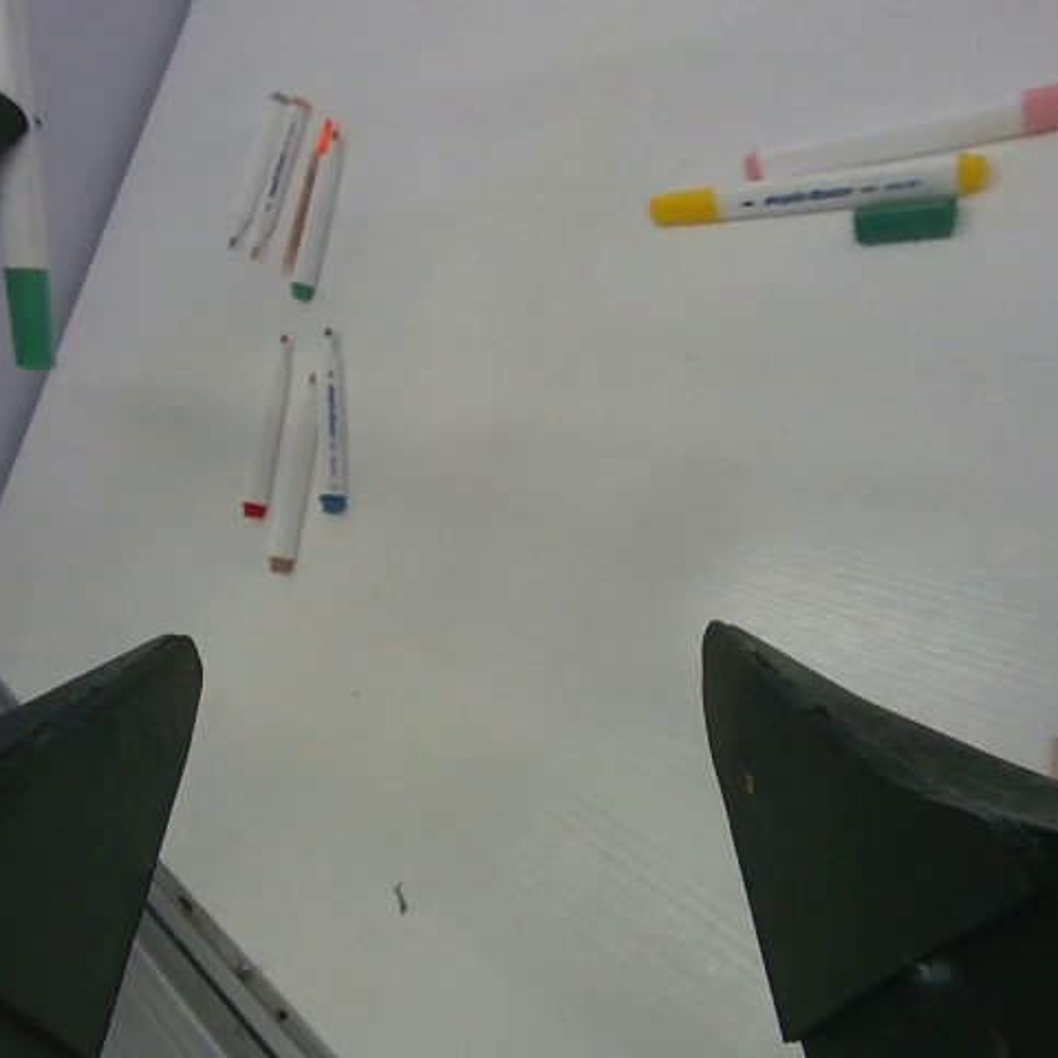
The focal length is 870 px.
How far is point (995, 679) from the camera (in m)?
0.235
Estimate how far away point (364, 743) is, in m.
0.384
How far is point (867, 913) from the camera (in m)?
0.086
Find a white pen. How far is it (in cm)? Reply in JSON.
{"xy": [333, 373], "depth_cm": 46.5}
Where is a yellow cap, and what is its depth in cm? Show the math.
Pixel: (682, 208)
Opposite edges: (651, 212), (716, 204)
Apparent span = √((716 − 651)² + (212 − 204)²) = 65 px
Real span ≈ 2.7 cm
Distance from the camera = focal length × real span / apparent span = 870 × 2.7 / 65 = 36.1 cm
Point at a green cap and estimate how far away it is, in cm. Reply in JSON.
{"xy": [926, 219], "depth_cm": 27.5}
